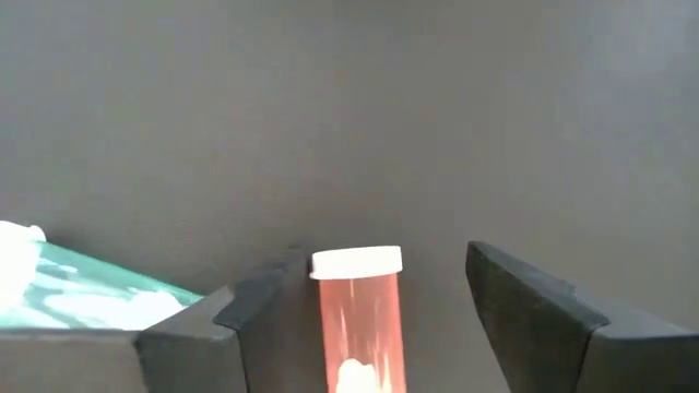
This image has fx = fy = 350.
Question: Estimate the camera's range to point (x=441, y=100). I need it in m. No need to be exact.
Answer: 0.14

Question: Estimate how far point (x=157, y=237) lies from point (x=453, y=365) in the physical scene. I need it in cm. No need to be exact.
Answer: 11

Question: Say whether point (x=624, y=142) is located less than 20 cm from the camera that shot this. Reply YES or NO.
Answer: YES

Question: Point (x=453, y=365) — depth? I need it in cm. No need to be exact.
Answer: 12

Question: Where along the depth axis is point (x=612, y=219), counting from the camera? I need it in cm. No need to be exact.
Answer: 15

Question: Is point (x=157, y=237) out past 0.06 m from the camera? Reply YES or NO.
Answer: YES

